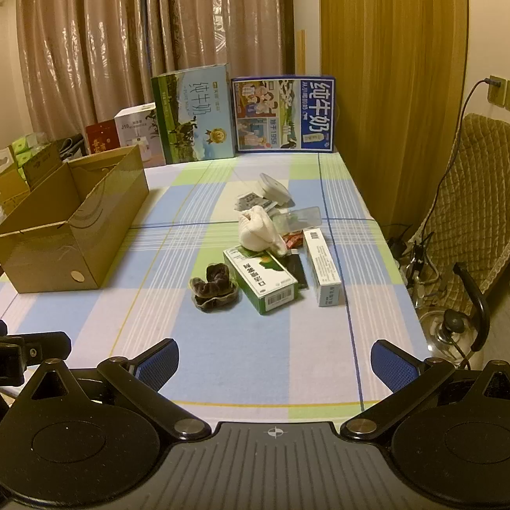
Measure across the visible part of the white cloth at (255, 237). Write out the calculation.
True size ≈ 5.2 cm
Opposite edges: (242, 245), (274, 226)
Size in the image = √((274 − 242)² + (245 − 226)²) = 37 px
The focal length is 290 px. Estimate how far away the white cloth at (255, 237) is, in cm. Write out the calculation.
Depth = focal length × true size / size in the image = 290 × 5.2 / 37 = 40.8 cm
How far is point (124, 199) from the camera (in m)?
0.513
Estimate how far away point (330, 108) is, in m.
0.698
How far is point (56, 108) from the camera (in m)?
1.354
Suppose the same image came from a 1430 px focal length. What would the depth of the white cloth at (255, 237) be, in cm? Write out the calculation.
Depth = focal length × true size / size in the image = 1430 × 5.2 / 37 = 201.0 cm
